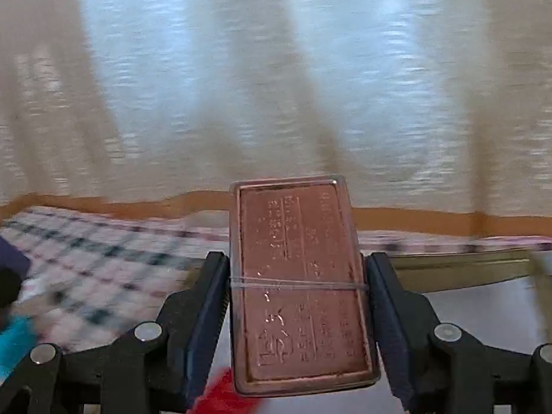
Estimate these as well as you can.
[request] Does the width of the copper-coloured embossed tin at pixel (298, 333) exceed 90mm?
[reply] No
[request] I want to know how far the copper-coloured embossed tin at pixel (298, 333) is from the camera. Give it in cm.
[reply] 9.8cm
